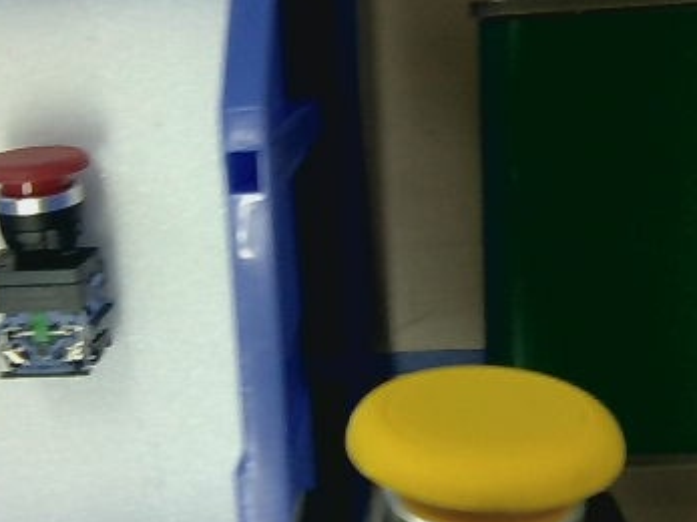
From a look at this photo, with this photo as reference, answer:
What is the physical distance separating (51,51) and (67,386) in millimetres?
128

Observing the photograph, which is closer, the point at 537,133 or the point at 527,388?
the point at 527,388

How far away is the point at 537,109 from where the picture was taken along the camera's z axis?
29.4cm

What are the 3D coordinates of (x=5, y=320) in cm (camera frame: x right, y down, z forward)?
(-12.0, 2.0, 33.4)

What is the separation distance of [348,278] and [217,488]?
98 mm

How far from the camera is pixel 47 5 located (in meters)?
0.333

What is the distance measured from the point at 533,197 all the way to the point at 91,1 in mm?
170

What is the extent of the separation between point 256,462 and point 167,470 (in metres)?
0.133

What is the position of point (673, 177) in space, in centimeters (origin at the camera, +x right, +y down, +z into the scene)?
(10.6, -2.7, 29.7)

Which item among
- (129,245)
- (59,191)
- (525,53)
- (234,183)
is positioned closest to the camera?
(234,183)

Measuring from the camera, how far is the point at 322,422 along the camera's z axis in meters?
0.401

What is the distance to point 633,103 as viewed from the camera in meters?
0.291

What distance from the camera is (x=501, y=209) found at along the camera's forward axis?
305 mm

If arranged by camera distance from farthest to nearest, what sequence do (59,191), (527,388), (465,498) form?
(59,191) → (527,388) → (465,498)

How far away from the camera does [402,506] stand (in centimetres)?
14.3

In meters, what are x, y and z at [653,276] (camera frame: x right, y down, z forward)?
(0.101, 0.005, 0.306)

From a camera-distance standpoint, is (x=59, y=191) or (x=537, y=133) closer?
(x=537, y=133)

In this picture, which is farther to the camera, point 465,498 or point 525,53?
point 525,53

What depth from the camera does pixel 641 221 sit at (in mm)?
301

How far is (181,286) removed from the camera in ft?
1.171

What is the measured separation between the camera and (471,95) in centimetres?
36.1

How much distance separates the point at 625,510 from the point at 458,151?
17.4 cm

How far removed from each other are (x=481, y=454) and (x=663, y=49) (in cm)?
19.4
